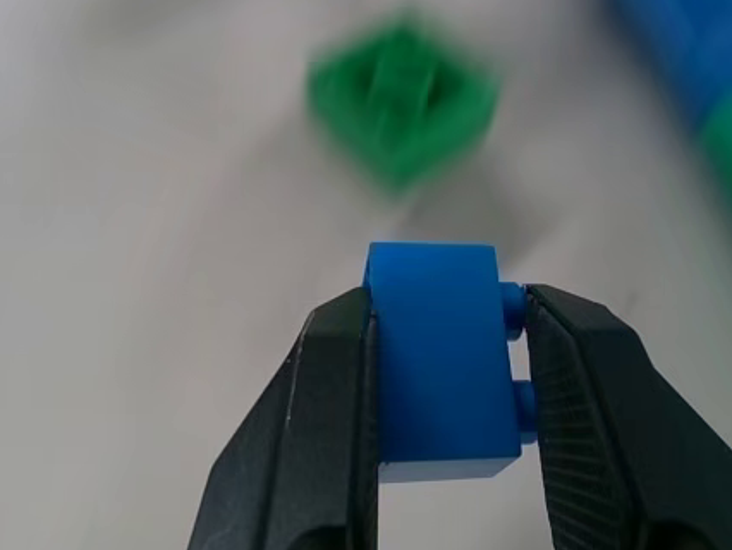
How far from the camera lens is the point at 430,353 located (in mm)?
92

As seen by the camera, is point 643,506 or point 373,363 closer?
point 643,506

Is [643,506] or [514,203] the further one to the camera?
[514,203]

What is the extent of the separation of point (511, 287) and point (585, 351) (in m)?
0.029

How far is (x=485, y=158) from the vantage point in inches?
6.91

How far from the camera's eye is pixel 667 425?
0.064m

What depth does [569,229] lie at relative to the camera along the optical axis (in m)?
0.164

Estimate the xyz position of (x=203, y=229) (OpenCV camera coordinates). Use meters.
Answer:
(-0.039, -0.011, 0.169)

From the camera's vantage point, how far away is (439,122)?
0.151m

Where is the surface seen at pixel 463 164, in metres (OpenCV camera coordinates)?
(0.025, -0.029, 0.175)

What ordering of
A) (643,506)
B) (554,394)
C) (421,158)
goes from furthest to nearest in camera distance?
(421,158) > (554,394) > (643,506)

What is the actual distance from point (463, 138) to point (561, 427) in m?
0.099

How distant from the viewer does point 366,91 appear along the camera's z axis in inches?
6.12

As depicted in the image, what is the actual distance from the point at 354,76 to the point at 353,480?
0.376 ft

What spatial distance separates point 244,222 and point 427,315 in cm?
8.6

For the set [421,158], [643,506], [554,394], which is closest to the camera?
[643,506]

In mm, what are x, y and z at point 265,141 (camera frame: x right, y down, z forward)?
(-26, -36, 183)

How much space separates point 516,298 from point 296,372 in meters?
0.040

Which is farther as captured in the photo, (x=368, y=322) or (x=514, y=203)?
(x=514, y=203)

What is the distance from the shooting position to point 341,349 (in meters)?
0.077

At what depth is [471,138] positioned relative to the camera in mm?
166

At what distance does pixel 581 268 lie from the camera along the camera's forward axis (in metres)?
0.157

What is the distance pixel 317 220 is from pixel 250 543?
0.115 metres
